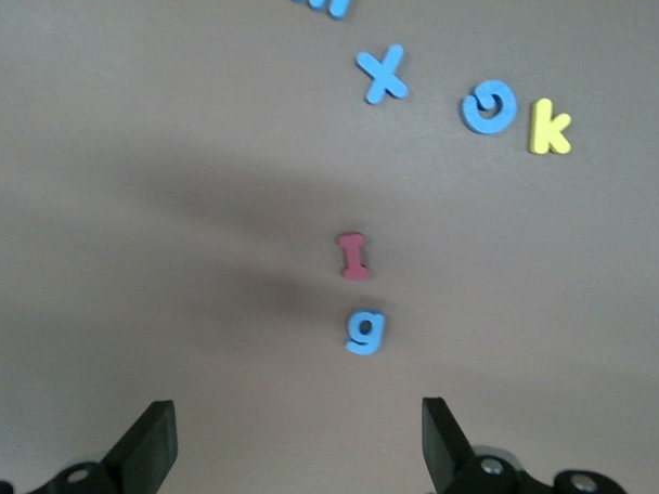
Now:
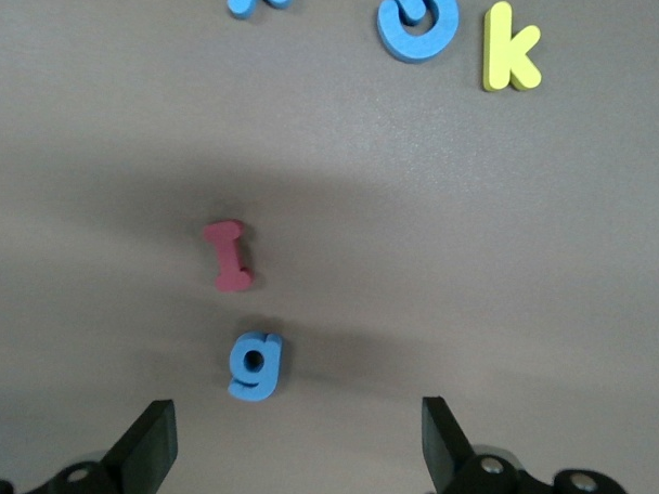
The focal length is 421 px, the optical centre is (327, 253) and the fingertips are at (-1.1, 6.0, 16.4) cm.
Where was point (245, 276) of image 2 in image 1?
[364, 271]
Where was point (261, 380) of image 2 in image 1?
[369, 341]
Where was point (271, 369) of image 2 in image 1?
[377, 334]
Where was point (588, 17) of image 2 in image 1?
[603, 108]
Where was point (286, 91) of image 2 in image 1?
[398, 150]
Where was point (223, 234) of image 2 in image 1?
[351, 242]
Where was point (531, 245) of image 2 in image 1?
[560, 257]
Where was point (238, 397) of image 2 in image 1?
[352, 351]
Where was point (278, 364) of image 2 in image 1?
[381, 331]
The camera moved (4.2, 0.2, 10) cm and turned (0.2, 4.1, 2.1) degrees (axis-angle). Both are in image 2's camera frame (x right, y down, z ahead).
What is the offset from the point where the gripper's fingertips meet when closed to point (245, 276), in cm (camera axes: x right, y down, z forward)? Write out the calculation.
Match in image 1: (364, 271)
Lens distortion: small
With the camera's turn undone = (364, 271) rotated by (-0.2, -4.1, -2.1) degrees = (334, 272)
Disparity in x = 334 - 245 = 89 px
Pixels from centre = 334 - 327 = 7 px
Depth = (focal length * move right - pixels from centre * move ahead) / disparity = (421 * 4.2 - 7 * 10) / 89 = (1768.2 - 70) / 89 = 1698.2 / 89 = 19.1 cm
Right of the camera = (x - centre x) * depth / focal length = (245 - 327) * 19.1 / 421 = -3.7 cm
Down from the camera = (y - centre y) * depth / focal length = (276 - 253) * 19.1 / 421 = 1.0 cm
From the fingertips = (right, down, depth) - fingertips = (-3.7, 1.0, 19.1) - (-1.1, 6.0, 16.4) = (-2.6, -5.0, 2.7) cm
Between the fingers? no
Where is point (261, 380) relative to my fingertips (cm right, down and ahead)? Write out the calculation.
Match in image 1: (369, 341)
Lens distortion: small
With the camera's turn undone = (369, 341) rotated by (-0.2, -4.1, -2.1) degrees = (342, 341)
Disparity in x = 342 - 261 = 81 px
Pixels from centre = 342 - 327 = 15 px
Depth = (focal length * move right - pixels from centre * move ahead) / disparity = (421 * 4.2 - 15 * 10) / 81 = (1768.2 - 150) / 81 = 1618.2 / 81 = 20.0 cm
Right of the camera = (x - centre x) * depth / focal length = (261 - 327) * 20.0 / 421 = -3.1 cm
Down from the camera = (y - centre y) * depth / focal length = (380 - 253) * 20.0 / 421 = 6.0 cm
From the fingertips = (right, down, depth) - fingertips = (-3.1, 6.0, 20.0) - (-1.1, 6.0, 16.4) = (-2.0, 0.0, 3.6) cm
Between the fingers? no
